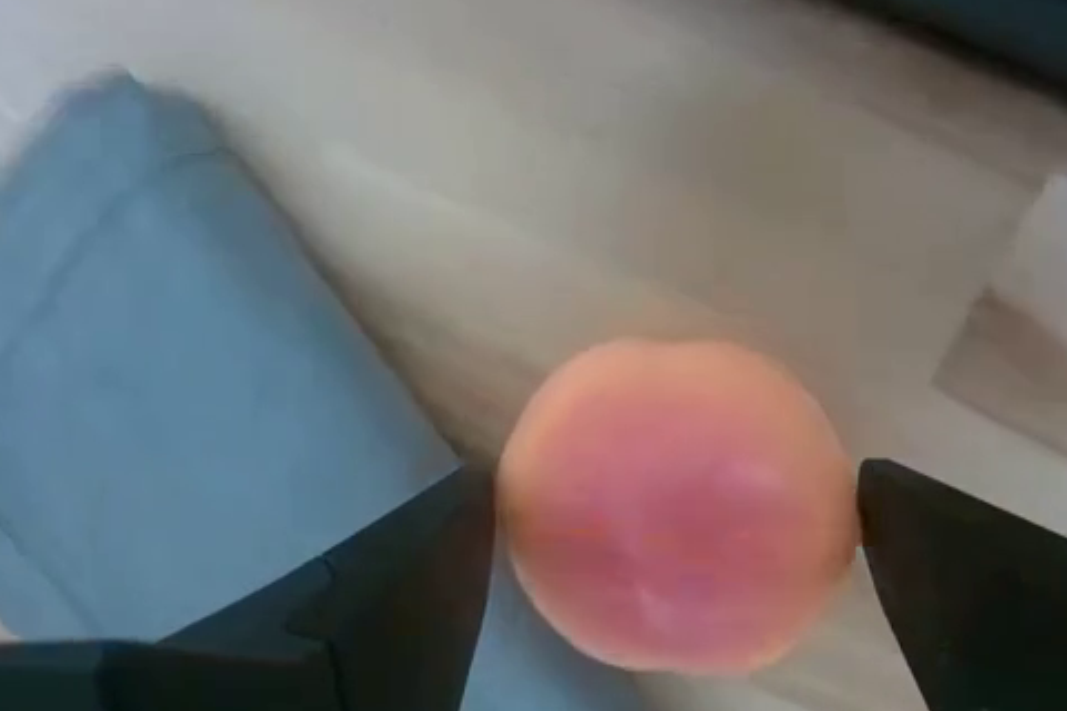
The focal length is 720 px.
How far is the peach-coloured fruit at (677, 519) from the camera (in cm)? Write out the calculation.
Actual span ≈ 4.9 cm
Edges: (677, 341), (677, 672)
Span in pixels = 672 - 341 = 331 px
Depth = focal length * actual span / span in pixels = 720 * 4.9 / 331 = 10.7 cm
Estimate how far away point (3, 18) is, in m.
0.136
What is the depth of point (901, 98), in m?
0.114
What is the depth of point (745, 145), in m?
0.120
